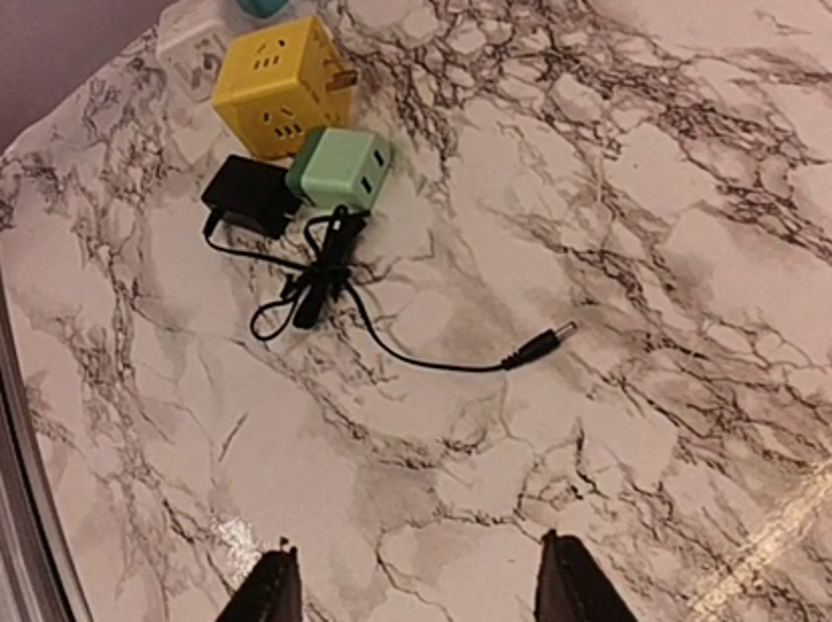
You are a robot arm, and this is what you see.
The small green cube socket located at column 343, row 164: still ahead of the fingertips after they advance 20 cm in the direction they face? yes
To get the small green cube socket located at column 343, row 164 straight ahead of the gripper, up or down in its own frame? Move the gripper down.
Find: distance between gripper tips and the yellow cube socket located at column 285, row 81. Distance is 12.3 in.
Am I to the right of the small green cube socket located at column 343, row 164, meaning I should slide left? yes
